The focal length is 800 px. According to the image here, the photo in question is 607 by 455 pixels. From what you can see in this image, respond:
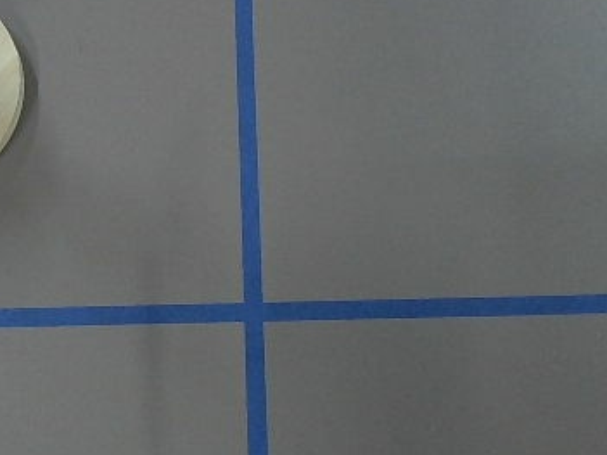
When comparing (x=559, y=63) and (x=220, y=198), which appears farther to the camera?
(x=559, y=63)

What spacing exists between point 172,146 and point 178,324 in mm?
97

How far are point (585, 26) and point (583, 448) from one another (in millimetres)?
231

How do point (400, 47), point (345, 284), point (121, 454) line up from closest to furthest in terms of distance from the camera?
point (121, 454) → point (345, 284) → point (400, 47)

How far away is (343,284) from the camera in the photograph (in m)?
0.43

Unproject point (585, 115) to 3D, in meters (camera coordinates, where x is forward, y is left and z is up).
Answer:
(0.460, -0.154, 0.062)

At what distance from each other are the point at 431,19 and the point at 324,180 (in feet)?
0.37

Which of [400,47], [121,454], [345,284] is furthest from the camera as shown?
[400,47]

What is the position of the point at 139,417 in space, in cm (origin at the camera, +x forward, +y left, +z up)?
(40.5, 8.4, -9.7)

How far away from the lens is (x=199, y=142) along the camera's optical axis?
17.21 inches

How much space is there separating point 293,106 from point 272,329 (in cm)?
12.3

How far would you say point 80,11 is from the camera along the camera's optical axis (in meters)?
0.45

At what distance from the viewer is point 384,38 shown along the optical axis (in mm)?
459

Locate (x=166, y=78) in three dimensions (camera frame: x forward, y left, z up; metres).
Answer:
(0.443, 0.076, 0.083)

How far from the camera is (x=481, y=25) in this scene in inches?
18.34

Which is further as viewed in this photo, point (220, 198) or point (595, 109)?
point (595, 109)

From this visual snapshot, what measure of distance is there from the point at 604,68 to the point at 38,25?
0.32 m

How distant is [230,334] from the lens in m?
0.42

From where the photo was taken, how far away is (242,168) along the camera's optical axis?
0.44 meters

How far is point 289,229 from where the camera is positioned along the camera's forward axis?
43.2cm

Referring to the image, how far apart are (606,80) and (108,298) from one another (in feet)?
0.98

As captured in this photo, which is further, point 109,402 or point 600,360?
point 600,360

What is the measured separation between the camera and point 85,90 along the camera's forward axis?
17.24 inches
